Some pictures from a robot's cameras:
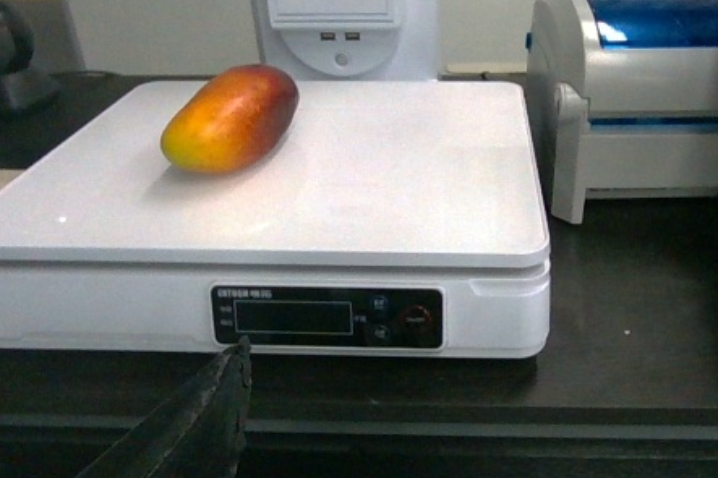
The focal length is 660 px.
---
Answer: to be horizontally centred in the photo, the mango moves right.
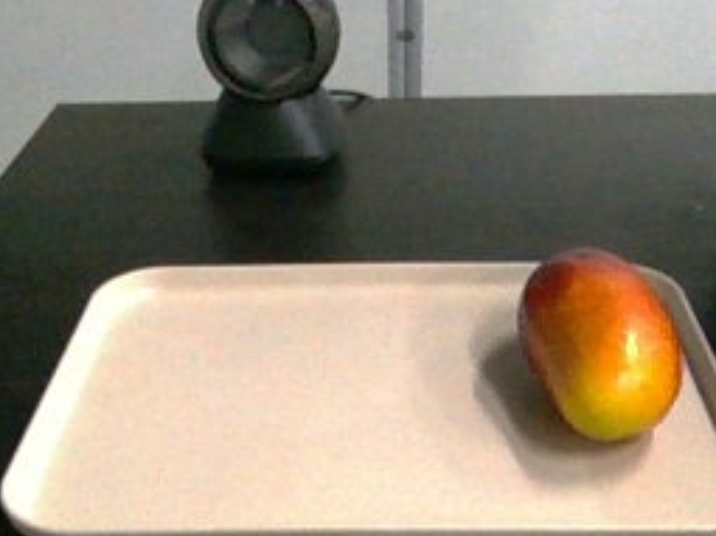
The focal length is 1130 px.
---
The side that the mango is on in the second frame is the right.
